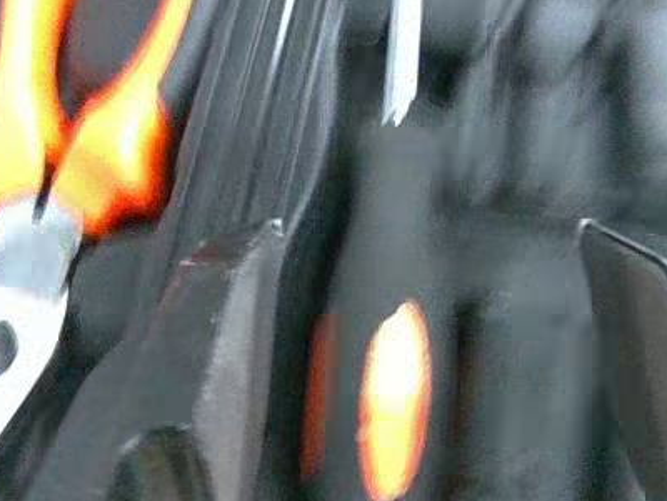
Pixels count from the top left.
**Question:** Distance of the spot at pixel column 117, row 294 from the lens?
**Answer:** about 12.6 cm

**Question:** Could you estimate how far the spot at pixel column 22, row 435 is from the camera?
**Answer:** about 12.5 cm

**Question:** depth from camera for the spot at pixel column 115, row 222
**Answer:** about 13.6 cm

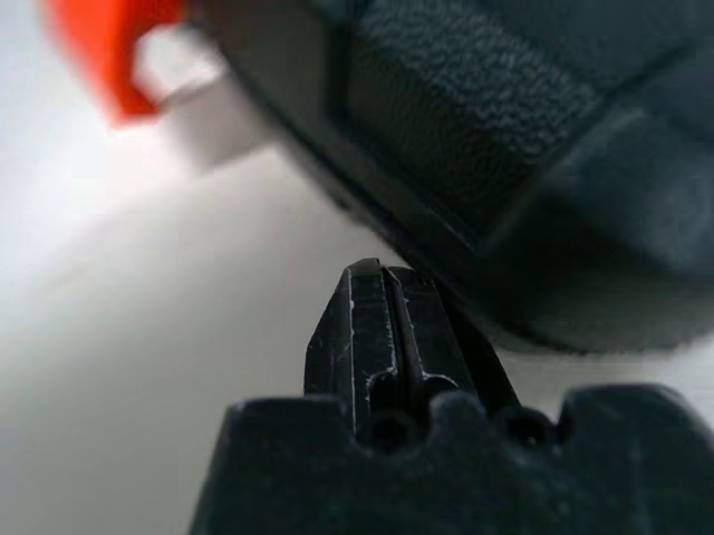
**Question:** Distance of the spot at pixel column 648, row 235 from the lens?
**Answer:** about 7.2 cm

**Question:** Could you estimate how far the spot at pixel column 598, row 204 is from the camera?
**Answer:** about 7.1 cm

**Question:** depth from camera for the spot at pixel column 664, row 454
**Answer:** about 5.5 cm

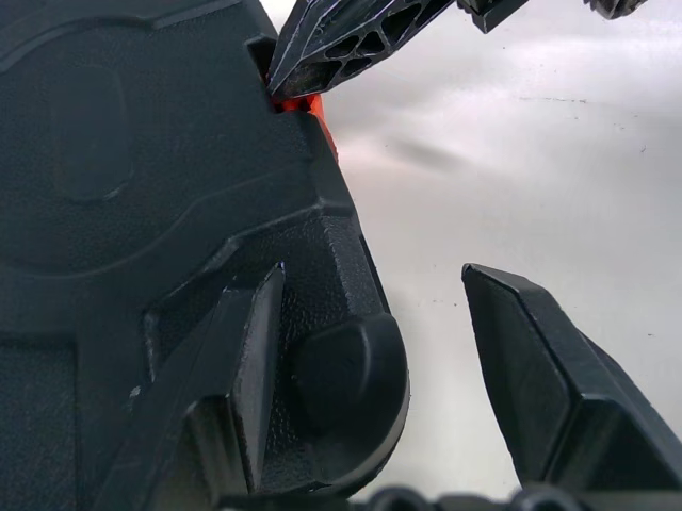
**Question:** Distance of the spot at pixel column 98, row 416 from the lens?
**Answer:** about 9.9 cm

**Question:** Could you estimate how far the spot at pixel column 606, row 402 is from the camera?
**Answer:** about 6.1 cm

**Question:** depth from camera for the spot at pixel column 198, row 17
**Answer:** about 14.9 cm

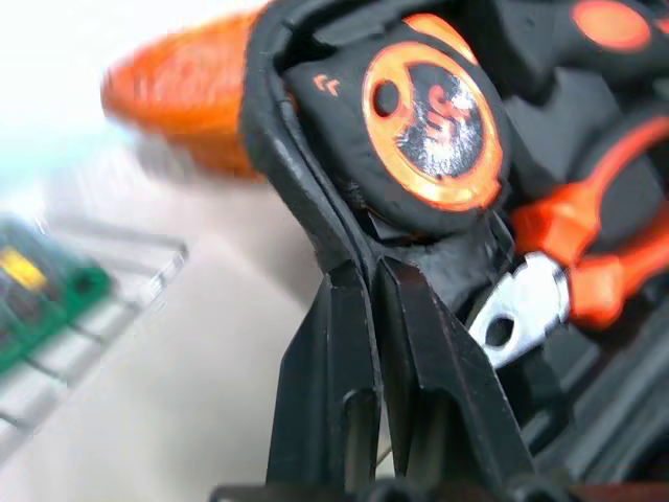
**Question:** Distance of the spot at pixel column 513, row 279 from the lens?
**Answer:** about 11.3 cm

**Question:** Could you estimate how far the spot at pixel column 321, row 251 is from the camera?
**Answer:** about 9.8 cm

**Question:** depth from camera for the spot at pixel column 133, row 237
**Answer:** about 27.7 cm

